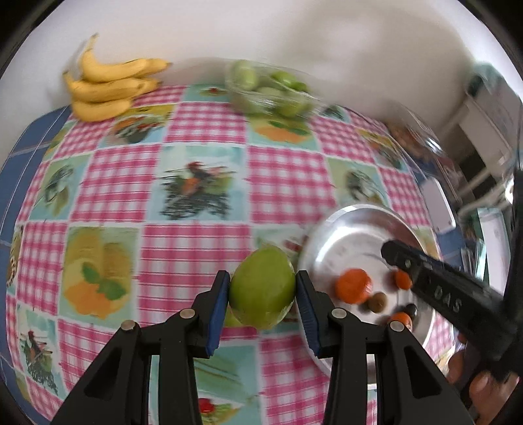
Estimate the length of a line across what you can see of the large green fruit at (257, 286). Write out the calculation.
Physical span ~ 3.6 cm
Endpoints: (230, 283), (294, 292)
Apparent span = sqrt((294 - 230)**2 + (292 - 283)**2) = 65 px
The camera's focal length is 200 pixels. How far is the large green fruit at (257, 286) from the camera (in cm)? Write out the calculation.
Distance from the camera = focal length * physical span / apparent span = 200 * 3.6 / 65 = 11.1 cm
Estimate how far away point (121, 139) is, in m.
0.236
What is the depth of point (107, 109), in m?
0.234
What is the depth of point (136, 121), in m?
0.260
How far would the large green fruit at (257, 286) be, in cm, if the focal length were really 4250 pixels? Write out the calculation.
Distance from the camera = focal length * physical span / apparent span = 4250 * 3.6 / 65 = 235.4 cm
